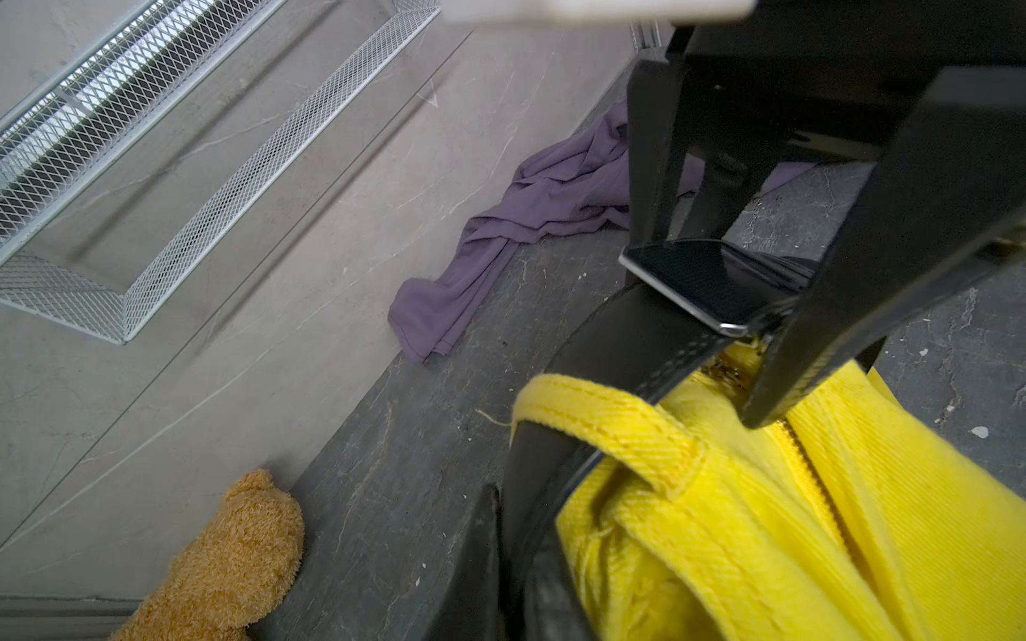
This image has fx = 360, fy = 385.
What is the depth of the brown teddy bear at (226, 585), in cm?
40.2
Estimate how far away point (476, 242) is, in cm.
56.4
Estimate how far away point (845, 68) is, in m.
0.068
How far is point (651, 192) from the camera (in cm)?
11.1
